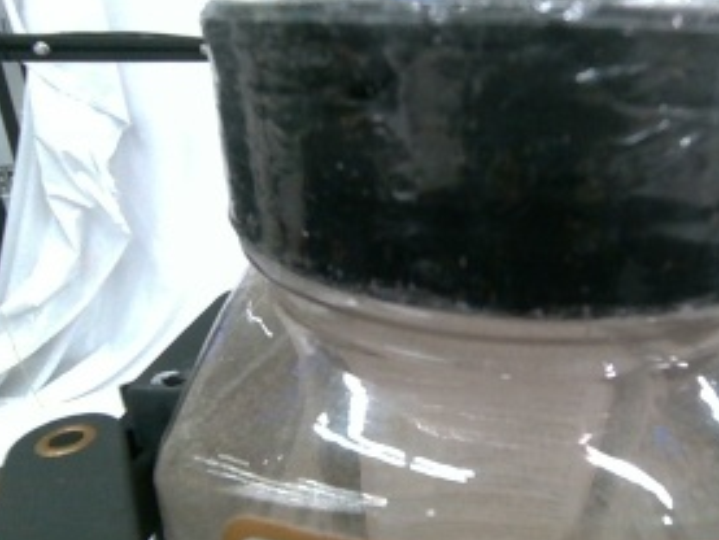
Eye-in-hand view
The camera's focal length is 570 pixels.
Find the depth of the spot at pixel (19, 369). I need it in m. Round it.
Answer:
1.66 m
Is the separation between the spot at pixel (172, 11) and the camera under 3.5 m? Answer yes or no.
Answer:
yes
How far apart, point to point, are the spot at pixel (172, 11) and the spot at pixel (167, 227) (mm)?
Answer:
610 mm
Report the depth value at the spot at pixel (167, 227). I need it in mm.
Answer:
1800 mm
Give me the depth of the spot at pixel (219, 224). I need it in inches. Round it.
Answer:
73 in
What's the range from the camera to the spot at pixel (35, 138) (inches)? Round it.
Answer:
60 in
